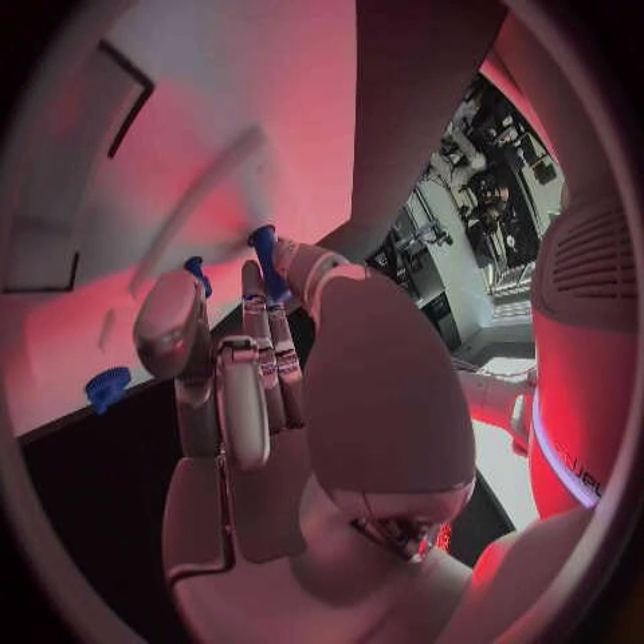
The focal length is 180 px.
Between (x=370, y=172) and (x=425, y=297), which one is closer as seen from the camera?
(x=370, y=172)

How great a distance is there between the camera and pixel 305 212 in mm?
142

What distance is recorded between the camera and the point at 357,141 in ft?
0.320

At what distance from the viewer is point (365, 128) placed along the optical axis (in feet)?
0.292

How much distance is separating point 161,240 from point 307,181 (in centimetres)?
9.4

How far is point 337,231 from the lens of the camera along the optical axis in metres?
0.231

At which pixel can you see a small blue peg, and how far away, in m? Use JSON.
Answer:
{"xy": [264, 256], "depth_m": 0.117}

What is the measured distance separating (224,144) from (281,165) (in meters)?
0.036

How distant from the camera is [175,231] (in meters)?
0.069

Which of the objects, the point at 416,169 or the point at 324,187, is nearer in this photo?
the point at 324,187

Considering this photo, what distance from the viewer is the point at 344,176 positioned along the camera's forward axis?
0.128 metres

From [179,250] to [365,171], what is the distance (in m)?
0.152

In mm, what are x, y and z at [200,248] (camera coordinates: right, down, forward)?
(-70, -35, 92)

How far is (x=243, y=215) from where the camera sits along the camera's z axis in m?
0.096

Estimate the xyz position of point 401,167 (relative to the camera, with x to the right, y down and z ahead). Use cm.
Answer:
(9.3, -13.7, 15.8)

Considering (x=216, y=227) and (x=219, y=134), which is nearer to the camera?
(x=219, y=134)

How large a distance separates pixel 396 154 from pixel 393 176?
0.131 ft

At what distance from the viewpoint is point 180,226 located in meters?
0.069
